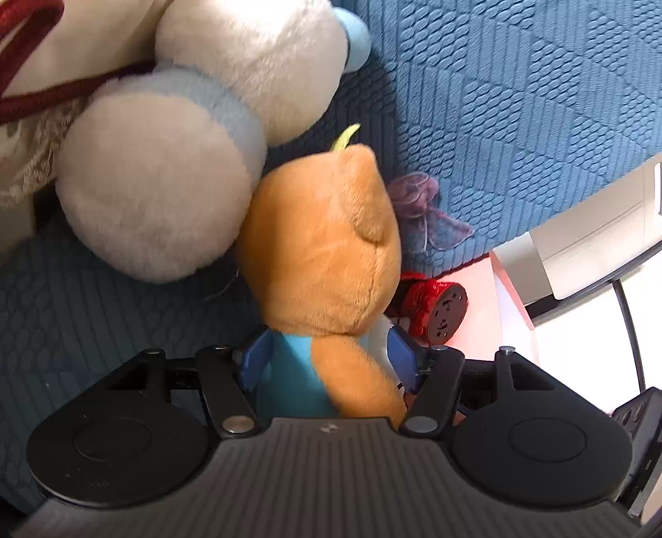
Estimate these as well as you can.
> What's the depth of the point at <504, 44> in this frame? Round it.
~19 cm
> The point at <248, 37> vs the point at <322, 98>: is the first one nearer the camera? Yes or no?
yes
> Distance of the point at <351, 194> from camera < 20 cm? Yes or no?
yes
